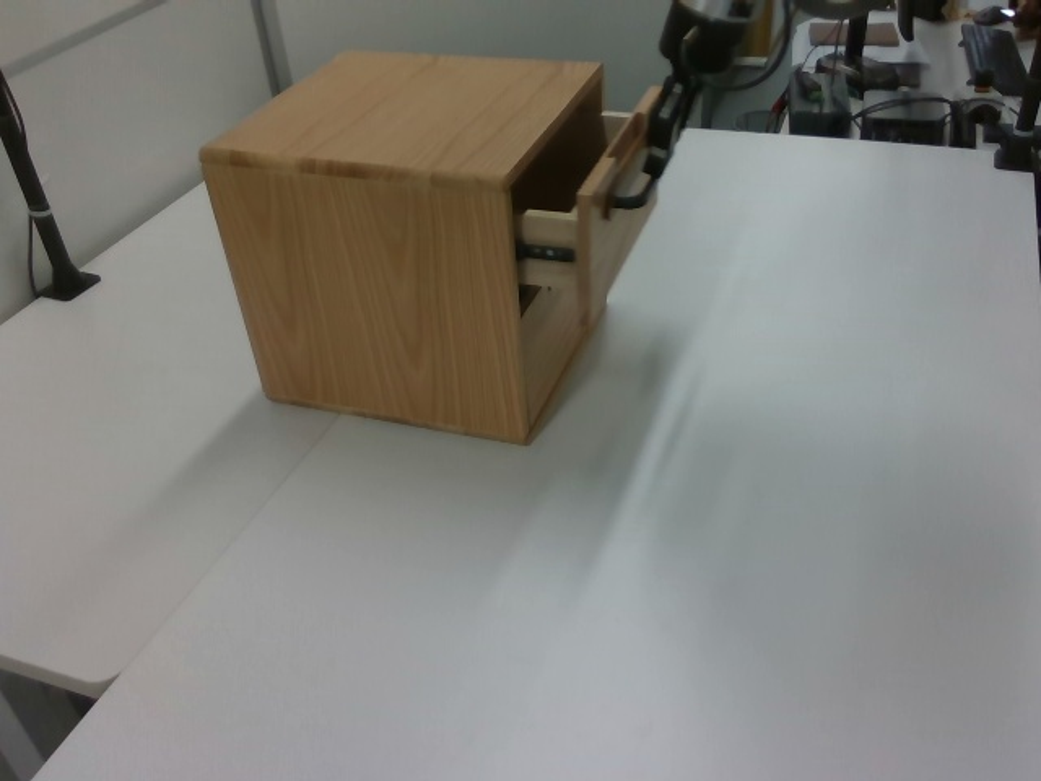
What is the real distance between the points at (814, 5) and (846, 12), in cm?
2.6
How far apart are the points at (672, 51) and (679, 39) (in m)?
0.013
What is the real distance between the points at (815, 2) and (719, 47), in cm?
14.1
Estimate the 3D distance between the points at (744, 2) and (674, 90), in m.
0.102
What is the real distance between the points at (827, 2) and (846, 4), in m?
0.015
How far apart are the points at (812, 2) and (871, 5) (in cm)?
4.5
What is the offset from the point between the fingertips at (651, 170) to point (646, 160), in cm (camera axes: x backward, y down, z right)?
1.9, -0.6, -0.8
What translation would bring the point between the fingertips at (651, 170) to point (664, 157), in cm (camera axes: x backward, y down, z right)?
2.1, -0.9, 1.1
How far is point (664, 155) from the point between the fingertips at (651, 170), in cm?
2.7
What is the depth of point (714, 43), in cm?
91.8
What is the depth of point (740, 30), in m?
0.924
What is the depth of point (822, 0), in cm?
78.6
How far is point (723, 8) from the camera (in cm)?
89.0
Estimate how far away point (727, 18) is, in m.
0.897
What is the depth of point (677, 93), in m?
0.951
